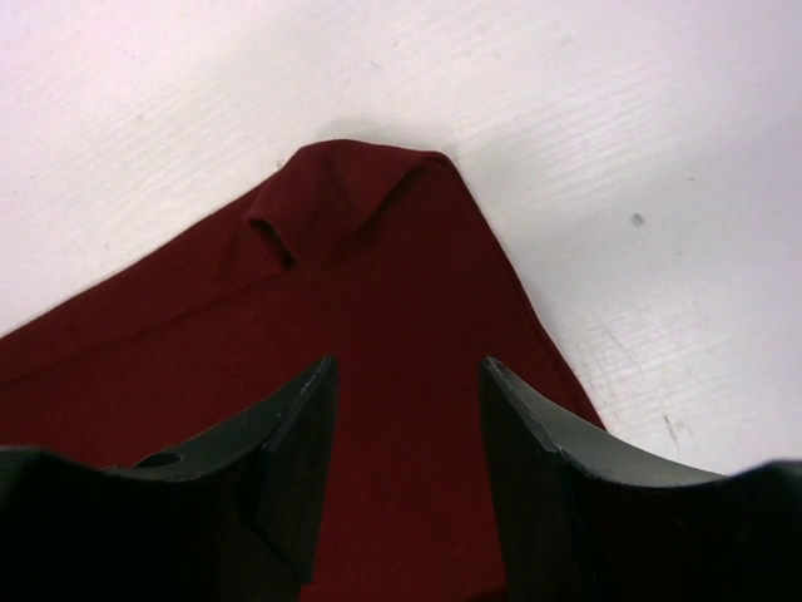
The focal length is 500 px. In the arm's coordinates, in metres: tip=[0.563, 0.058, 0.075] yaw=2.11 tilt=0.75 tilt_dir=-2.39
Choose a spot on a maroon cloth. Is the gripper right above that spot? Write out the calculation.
Maroon cloth: at (364, 257)
Where the gripper would land: (434, 331)
Gap right in the image ≈ -0.030 m
Gap up in the image ≈ 0.030 m
Image right, in the arm's axes = (cos(yaw), sin(yaw)) = (cos(2.11), sin(2.11)) = (-0.513, 0.858)
Image up, in the arm's axes = (-sin(yaw), cos(yaw)) = (-0.858, -0.513)
Move = gap right · image right + gap up · image up = -0.030 · (-0.513, 0.858) + 0.030 · (-0.858, -0.513) = (-0.010, -0.041) m
Goal = tip + move = (0.563, 0.058) + (-0.010, -0.041) = (0.553, 0.017) m
Length of the move = √((-0.010)² + (-0.041)²) = 0.042 m
Lined up (within 0.02 m)? 0.042 ≥ 0.02, so no
